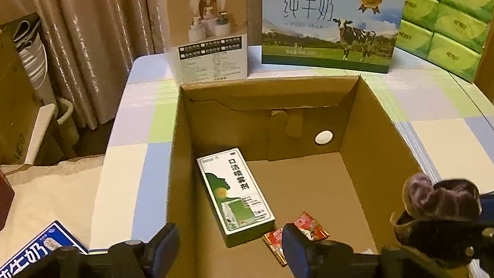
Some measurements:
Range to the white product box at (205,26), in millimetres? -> ~447 mm
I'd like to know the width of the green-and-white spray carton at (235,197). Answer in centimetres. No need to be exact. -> ~6 cm
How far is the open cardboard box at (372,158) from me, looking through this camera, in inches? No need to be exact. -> ~12 in
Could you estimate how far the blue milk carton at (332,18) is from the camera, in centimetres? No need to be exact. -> ~49 cm
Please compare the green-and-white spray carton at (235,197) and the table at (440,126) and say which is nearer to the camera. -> the green-and-white spray carton
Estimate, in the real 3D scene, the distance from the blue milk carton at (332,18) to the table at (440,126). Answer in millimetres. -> ~283 mm
